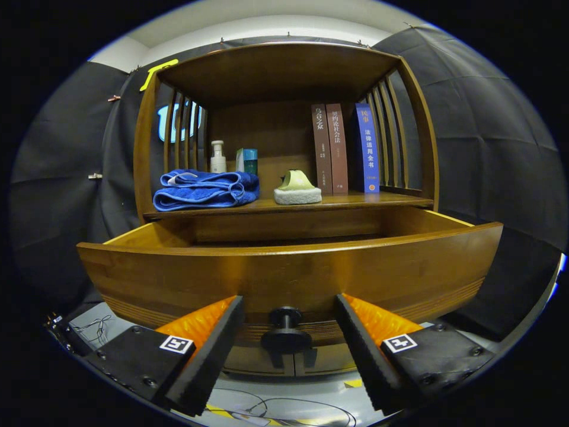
Say the depth of the teal box at <249, 161>. Tell me briefly.
The teal box at <249, 161> sits about 0.496m away.
Let me know the depth of the folded blue towel at <205, 190>. Tell me briefly.
I'd say 0.303m.
From where this photo was taken, how far away is the wooden drawer at <286, 270>? Tell me briefly.
Estimated at 0.133m.
Out of point <392, 150> and the white pump bottle at <217, 158>, which is closer in? Tell me briefly.
point <392, 150>
Estimate the camera's range to point <339, 281>. Tell me briefly.
Estimated at 0.135m.
